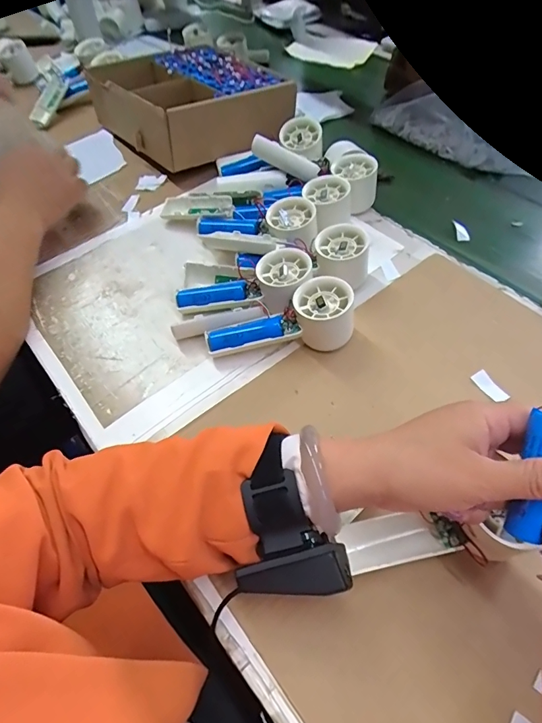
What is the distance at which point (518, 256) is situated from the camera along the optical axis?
1.695 feet

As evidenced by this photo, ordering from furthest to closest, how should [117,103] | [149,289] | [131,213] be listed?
1. [117,103]
2. [131,213]
3. [149,289]

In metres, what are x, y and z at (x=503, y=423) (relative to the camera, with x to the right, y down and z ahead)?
(0.137, 0.037, 0.247)

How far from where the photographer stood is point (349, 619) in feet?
0.960

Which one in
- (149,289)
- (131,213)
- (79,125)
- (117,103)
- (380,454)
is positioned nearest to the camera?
(380,454)

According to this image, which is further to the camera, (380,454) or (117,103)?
(117,103)

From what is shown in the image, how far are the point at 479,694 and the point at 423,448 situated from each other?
17.4 cm

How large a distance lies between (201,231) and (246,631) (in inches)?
16.66

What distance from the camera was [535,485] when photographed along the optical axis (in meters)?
0.219

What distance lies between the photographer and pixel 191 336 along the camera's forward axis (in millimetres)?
444

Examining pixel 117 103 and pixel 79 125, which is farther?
pixel 79 125

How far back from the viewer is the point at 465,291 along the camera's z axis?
46.6 centimetres

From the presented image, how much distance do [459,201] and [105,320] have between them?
0.496 m

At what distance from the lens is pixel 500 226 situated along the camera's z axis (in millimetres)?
551

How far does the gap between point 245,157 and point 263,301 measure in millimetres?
272

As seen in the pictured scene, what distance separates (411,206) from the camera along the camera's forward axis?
22.44 inches

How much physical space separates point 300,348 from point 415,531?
0.203m

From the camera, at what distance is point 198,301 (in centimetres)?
45.2

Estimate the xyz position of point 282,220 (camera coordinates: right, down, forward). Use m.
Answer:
(0.013, -0.163, 0.485)

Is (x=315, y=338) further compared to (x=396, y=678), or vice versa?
(x=315, y=338)

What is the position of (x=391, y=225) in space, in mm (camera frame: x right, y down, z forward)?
(157, -176, 542)

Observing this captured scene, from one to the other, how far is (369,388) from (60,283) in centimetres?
37.9

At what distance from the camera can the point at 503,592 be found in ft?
0.982
